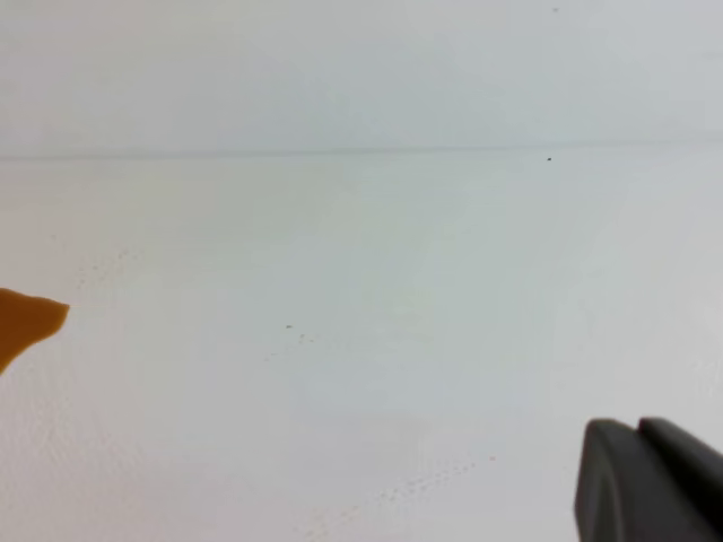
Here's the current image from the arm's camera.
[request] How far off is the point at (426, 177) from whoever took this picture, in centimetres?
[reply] 52.6 centimetres.
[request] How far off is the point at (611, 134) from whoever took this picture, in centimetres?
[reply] 58.4 centimetres.
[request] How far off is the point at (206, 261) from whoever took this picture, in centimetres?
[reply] 42.5 centimetres.
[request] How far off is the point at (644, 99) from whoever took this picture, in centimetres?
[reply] 56.8 centimetres.
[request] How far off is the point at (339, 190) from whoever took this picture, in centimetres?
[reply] 50.3 centimetres.
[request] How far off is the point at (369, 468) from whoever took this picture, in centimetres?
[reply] 31.1 centimetres.
